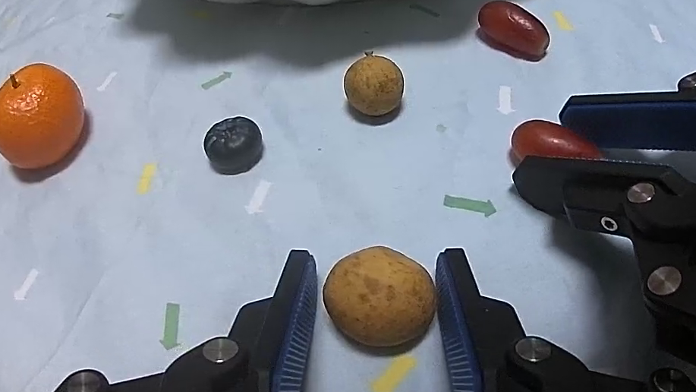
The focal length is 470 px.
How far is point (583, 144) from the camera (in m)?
0.14
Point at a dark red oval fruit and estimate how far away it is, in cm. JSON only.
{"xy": [508, 24], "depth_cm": 18.4}
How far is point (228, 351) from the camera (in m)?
0.08
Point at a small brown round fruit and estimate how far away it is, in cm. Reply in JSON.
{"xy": [378, 295], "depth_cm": 10.2}
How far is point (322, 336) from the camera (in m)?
0.12
